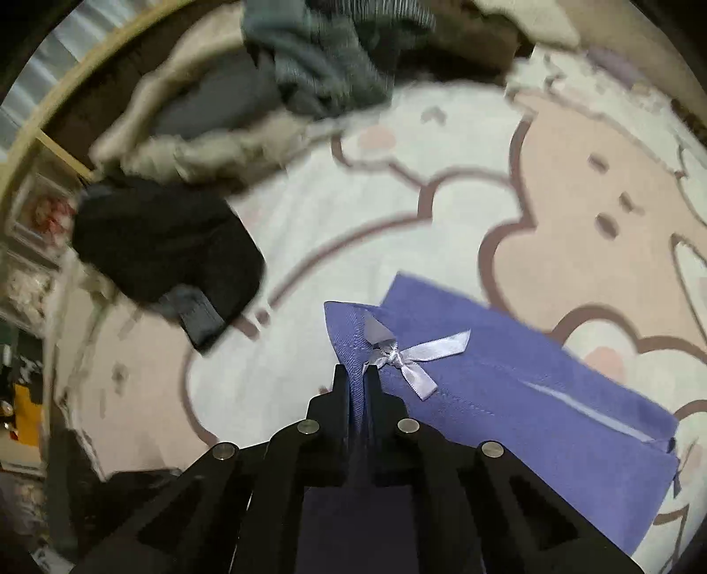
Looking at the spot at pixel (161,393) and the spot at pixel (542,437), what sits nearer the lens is the spot at pixel (542,437).
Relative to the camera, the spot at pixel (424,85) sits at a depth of 25.9 cm.
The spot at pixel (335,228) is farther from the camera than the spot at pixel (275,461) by 15.3 cm.
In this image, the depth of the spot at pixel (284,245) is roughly 22.5 cm.
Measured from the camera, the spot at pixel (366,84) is 22.3 cm away.
